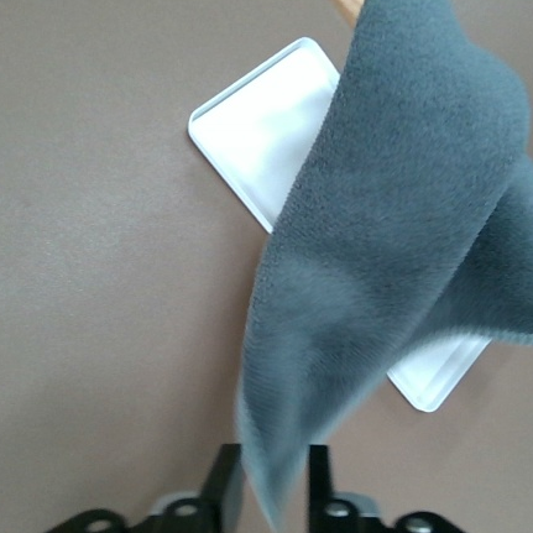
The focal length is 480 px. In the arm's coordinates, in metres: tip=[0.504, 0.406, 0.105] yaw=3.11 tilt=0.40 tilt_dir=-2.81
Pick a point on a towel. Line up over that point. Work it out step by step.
Towel: pixel (421, 230)
Going straight down, the gripper lands at: (250, 448)
Offset right in the picture: about 0.053 m
Offset up in the picture: about 0.084 m
Picture right, in the arm's axes = (cos(yaw), sin(yaw)) = (cos(3.11), sin(3.11)) = (-1.000, 0.032)
Picture up, in the arm's axes = (-sin(yaw), cos(yaw)) = (-0.032, -1.000)
Move = offset right * picture right + offset up * picture up = 0.053 * (-1.000, 0.032) + 0.084 * (-0.032, -1.000) = (-0.056, -0.082) m
New position = tip + move = (0.504, 0.406) + (-0.056, -0.082) = (0.448, 0.324) m
Distance to move = sqrt((-0.056)^2 + (-0.082)^2) = 0.099 m
Already lined up (within 0.02 m)? 0.099 >= 0.02, so no
